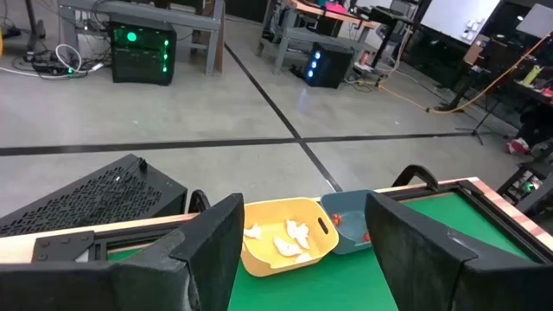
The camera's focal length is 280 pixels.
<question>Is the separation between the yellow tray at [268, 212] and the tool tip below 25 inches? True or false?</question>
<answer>True</answer>
